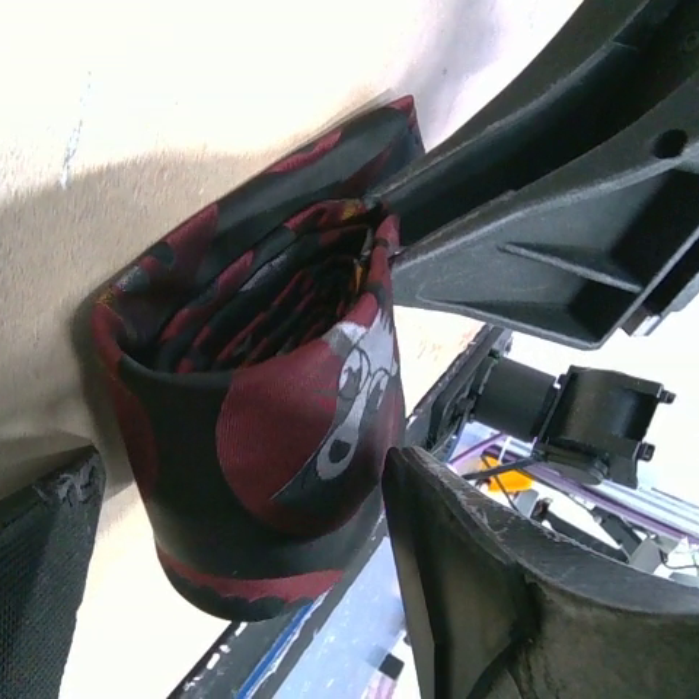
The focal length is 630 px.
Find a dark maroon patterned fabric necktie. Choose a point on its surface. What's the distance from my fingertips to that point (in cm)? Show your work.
Where the fingertips would meet: at (254, 461), depth: about 14.8 cm
Dark maroon patterned fabric necktie: at (273, 424), depth: about 11.9 cm
Ahead = object depth - fingertip depth = 11.9 - 14.8 = -2.9 cm
Right of the fingertips: about 0.5 cm
Down from the fingertips: about -1.2 cm
Total distance = sqrt(ahead^2 + right^2 + down^2) = sqrt((-2.9)^2 + 0.5^2 + (-1.2)^2) = 3.2 cm
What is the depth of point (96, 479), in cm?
14.1
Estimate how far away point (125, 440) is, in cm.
13.1
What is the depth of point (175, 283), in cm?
14.3
